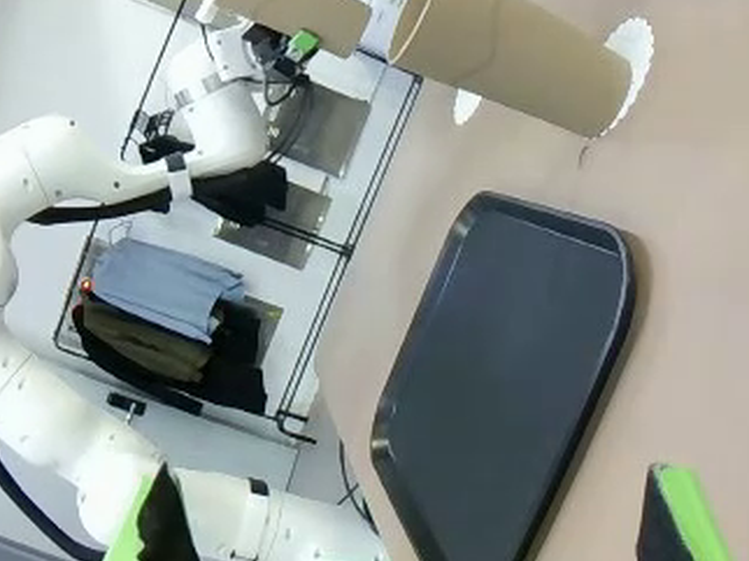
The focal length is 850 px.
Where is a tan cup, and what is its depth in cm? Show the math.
Position in the image: (468, 33)
Opposite edges: (492, 98), (538, 5)
Size in pixels = √((538 - 492)² + (98 - 5)²) = 104 px
Real size ≈ 7.1 cm
Distance = focal length · real size / size in pixels = 850 · 7.1 / 104 = 58.0 cm
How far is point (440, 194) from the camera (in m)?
0.899
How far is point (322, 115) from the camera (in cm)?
428.8
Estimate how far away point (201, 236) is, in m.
4.236
